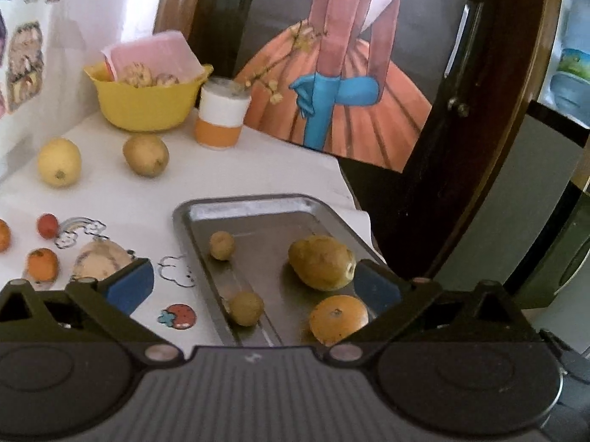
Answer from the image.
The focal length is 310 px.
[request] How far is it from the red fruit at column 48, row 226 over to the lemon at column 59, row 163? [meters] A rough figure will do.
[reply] 0.08 meters
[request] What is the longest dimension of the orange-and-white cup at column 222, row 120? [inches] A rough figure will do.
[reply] 5 inches
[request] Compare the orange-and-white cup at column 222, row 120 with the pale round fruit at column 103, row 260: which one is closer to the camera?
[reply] The pale round fruit
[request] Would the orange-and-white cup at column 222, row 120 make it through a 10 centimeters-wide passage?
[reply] Yes
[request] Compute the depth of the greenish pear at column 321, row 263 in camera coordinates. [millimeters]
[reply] 267 millimeters
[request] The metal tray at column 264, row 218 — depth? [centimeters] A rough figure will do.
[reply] 38 centimeters
